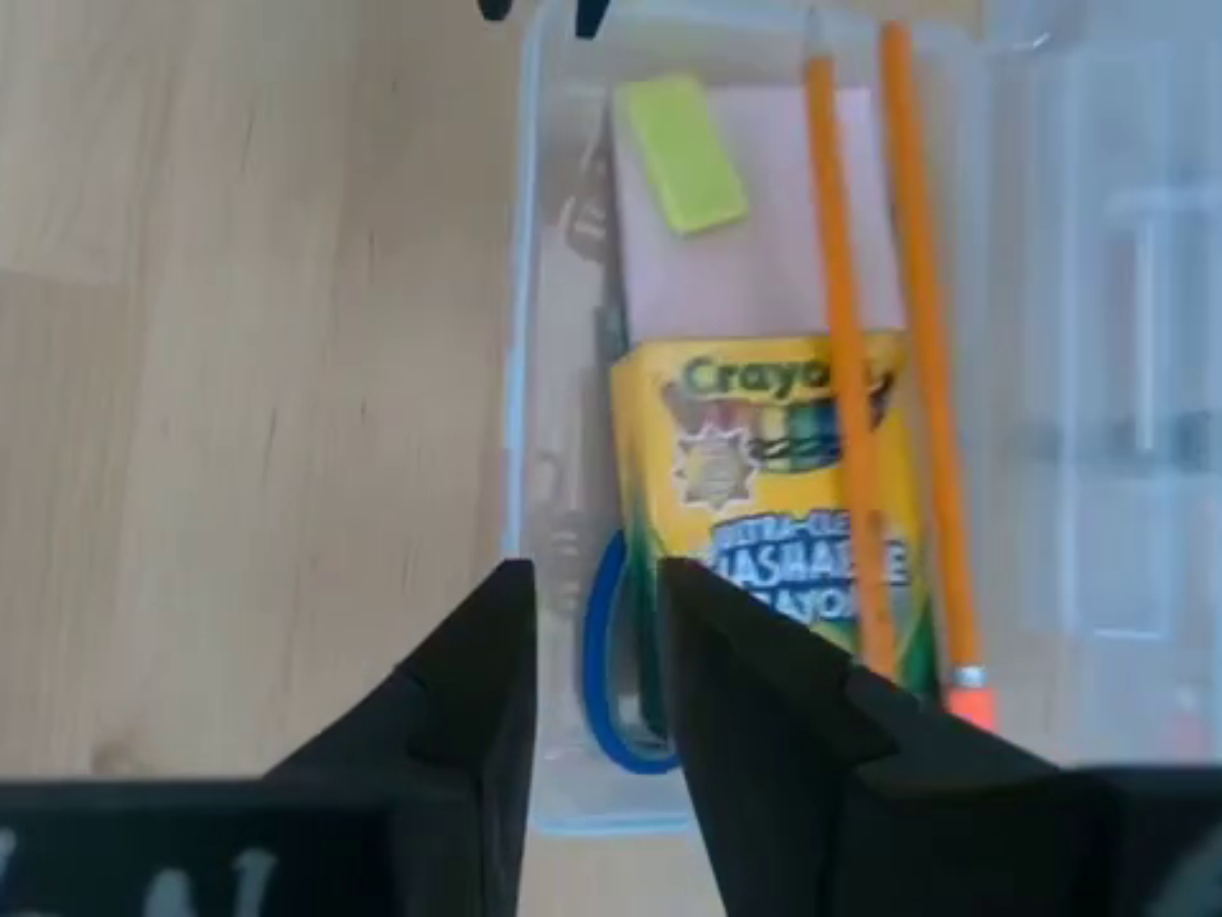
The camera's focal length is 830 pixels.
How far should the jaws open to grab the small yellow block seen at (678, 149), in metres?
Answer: 0.023 m
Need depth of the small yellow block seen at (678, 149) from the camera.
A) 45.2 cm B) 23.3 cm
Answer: B)
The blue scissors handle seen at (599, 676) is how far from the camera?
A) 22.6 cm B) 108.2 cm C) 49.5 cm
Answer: A)
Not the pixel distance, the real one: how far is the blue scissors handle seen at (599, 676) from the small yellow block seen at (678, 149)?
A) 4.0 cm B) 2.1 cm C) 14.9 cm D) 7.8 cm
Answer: C)
